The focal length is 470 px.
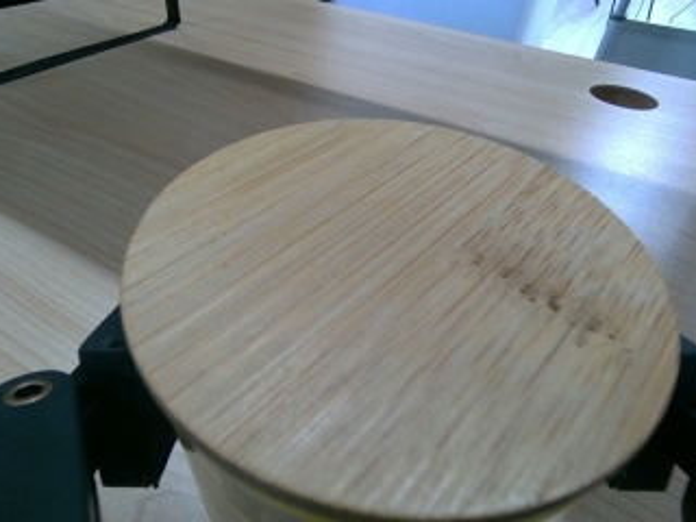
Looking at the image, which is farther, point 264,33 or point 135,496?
point 264,33

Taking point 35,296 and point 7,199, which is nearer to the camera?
point 35,296

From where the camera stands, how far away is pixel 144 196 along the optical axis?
230 mm

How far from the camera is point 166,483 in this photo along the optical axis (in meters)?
0.125

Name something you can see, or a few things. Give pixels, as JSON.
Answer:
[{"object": "lid", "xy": [399, 316]}]

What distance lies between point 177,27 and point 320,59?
15.3 cm

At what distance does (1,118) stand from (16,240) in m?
0.134

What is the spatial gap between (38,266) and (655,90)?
46.2cm

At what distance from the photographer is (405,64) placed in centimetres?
40.3

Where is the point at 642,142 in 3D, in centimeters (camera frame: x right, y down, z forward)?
(19.5, -7.9, 32.3)

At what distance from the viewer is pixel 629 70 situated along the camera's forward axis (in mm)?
438

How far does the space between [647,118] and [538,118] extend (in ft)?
0.285

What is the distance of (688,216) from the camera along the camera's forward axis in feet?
0.847

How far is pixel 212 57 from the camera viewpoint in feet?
1.252

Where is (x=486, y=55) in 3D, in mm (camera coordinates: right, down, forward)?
(126, -188, 439)

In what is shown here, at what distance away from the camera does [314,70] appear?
37.6 cm

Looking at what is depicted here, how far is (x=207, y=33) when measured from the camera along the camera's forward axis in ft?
1.406

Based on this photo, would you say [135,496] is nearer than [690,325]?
Yes
